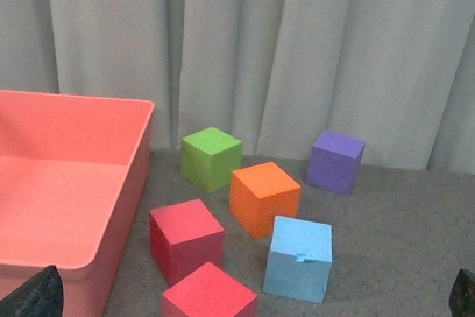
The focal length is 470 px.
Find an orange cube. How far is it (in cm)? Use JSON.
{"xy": [263, 192], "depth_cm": 53.1}
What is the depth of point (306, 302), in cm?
47.6
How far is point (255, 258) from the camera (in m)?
0.530
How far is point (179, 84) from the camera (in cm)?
68.4
